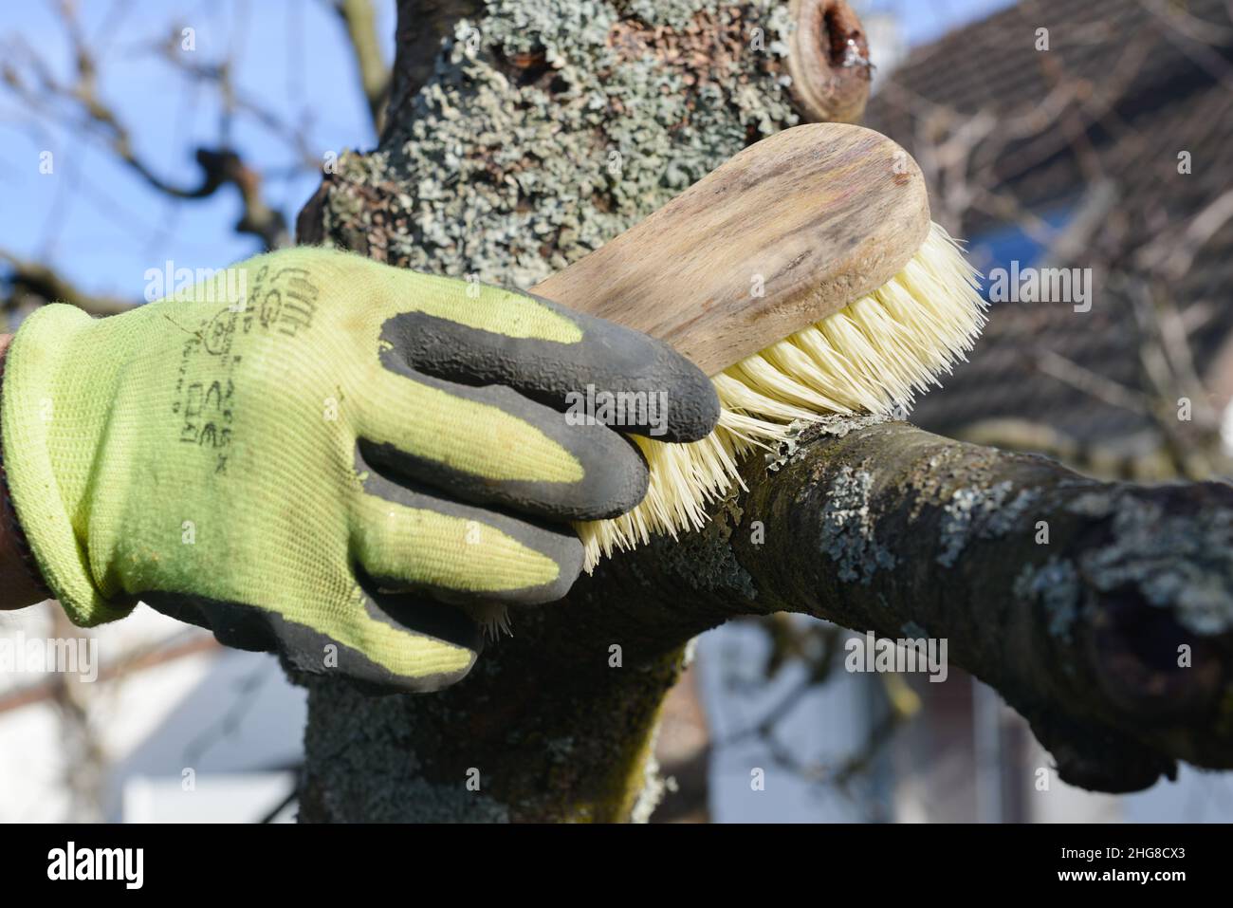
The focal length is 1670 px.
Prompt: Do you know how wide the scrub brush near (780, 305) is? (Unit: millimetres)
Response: around 75 millimetres

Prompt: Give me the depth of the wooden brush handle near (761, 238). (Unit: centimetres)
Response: around 42.9 centimetres

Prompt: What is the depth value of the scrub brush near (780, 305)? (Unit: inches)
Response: around 16.8 inches

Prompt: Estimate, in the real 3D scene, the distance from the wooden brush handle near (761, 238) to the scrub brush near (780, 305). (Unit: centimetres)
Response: around 1.8 centimetres

